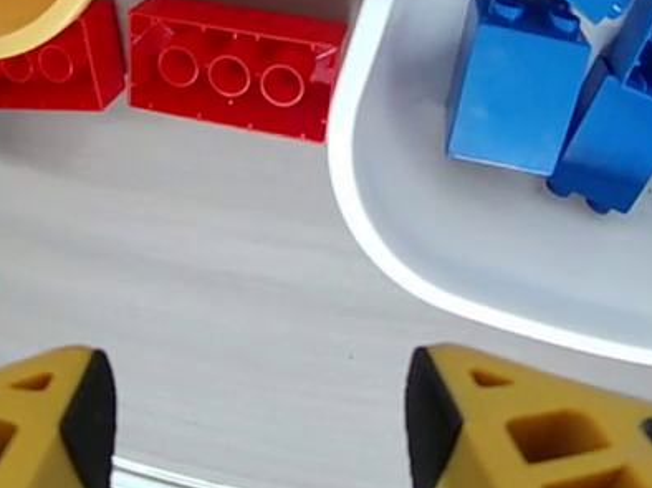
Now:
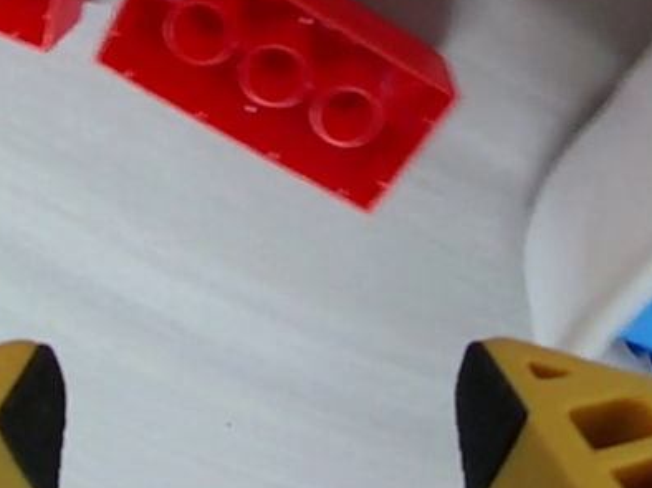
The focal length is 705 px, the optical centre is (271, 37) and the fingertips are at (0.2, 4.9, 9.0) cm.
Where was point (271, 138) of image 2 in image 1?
[244, 115]
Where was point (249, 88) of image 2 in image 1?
[218, 88]
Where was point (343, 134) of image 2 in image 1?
[286, 98]
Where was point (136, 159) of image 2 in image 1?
[196, 165]
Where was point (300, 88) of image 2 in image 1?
[248, 78]
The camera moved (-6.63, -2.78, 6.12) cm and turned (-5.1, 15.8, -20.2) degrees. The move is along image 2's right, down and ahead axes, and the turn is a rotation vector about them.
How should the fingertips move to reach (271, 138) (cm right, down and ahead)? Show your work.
In image 1: (244, 115)
Lens distortion: small
With the camera's turn undone = (244, 115) rotated by (5.1, -15.8, 20.2) degrees = (31, 5)
Parallax in x = 31 - 271 = -240 px
Pixels from centre = 31 - 271 = -240 px
Depth = (focal length * move right - pixels from centre * move ahead) / parallax = (705 * (-6.63) - (-240) * 6.12) / (-240) = (-4674.15 - (-1468.8)) / (-240) = -3205.35 / (-240) = 13.4 cm
Right of the camera = (x - centre x) * depth / focal length = (271 - 271) * 13.4 / 705 = 0.0 cm
Down from the camera = (y - centre y) * depth / focal length = (138 - 37) * 13.4 / 705 = 1.9 cm
From the fingertips = (right, down, depth) - fingertips = (0.0, 1.9, 13.4) - (0.2, 4.9, 9.0) = (-0.2, -3.0, 4.4) cm
Between the fingers? no
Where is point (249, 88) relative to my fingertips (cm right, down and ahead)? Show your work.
In image 1: (218, 88)
Lens distortion: small
With the camera's turn undone = (218, 88) rotated by (5.1, -15.8, 20.2) degrees = (13, -31)
Parallax in x = 13 - 249 = -236 px
Pixels from centre = 13 - 271 = -258 px
Depth = (focal length * move right - pixels from centre * move ahead) / parallax = (705 * (-6.63) - (-258) * 6.12) / (-236) = (-4674.15 - (-1578.96)) / (-236) = -3095.19 / (-236) = 13.1 cm
Right of the camera = (x - centre x) * depth / focal length = (249 - 271) * 13.1 / 705 = -0.4 cm
Down from the camera = (y - centre y) * depth / focal length = (88 - 37) * 13.1 / 705 = 0.9 cm
From the fingertips = (right, down, depth) - fingertips = (-0.4, 0.9, 13.1) - (0.2, 4.9, 9.0) = (-0.6, -4.0, 4.1) cm
Between the fingers? no
